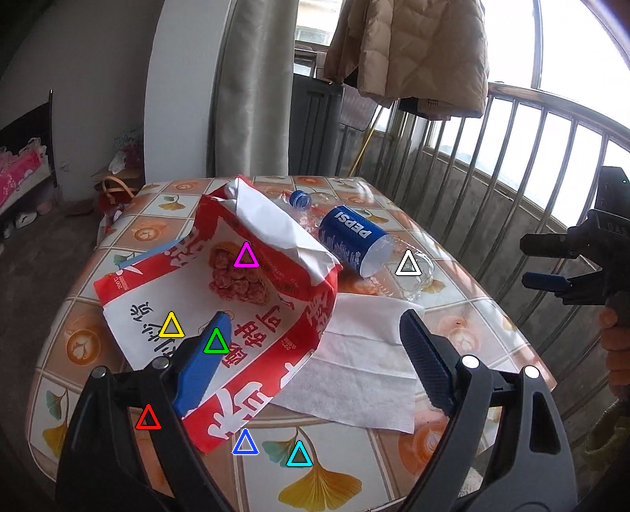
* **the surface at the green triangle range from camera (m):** 0.091
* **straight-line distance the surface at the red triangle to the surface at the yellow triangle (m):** 0.138
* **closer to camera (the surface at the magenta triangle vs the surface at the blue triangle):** surface at the blue triangle
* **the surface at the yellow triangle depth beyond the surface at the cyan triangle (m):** 0.041
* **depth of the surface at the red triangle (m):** 0.042
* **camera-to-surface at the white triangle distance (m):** 0.353
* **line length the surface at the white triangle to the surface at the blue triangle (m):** 0.320
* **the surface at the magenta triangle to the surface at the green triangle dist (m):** 0.121
